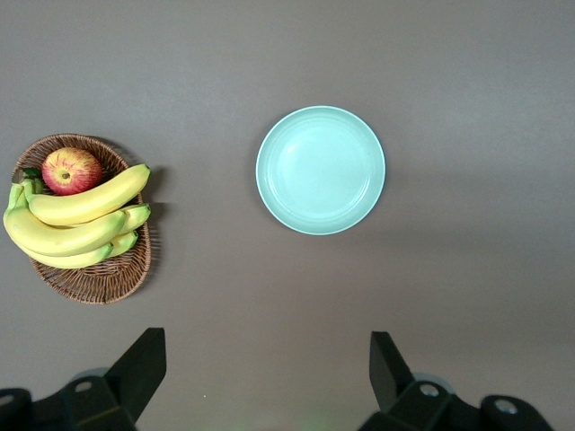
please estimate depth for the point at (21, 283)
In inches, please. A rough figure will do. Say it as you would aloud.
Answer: twenty-four inches
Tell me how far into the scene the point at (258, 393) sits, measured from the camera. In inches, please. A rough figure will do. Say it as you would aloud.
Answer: twenty-six inches
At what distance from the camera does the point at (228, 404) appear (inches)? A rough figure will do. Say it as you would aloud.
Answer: twenty-six inches
